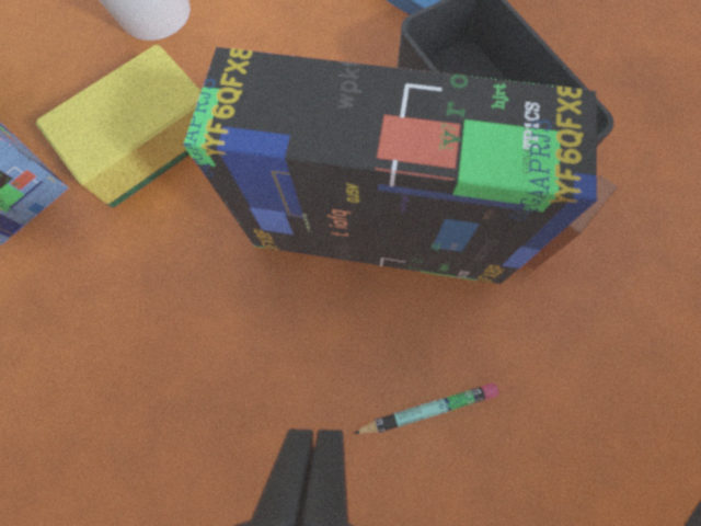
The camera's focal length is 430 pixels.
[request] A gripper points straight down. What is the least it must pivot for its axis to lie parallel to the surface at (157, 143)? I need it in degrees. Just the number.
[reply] 0
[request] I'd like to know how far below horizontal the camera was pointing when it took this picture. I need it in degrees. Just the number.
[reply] 72
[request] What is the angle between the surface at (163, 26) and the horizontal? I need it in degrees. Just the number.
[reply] 82
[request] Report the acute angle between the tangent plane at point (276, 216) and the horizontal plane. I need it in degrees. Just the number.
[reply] 90
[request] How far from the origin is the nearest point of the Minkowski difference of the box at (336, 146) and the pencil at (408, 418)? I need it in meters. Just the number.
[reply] 0.064
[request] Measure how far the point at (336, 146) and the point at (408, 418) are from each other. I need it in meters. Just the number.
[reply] 0.163
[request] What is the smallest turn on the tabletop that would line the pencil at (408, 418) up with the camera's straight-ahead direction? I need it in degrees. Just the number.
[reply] 79
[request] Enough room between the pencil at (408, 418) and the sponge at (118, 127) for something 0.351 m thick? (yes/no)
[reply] No.
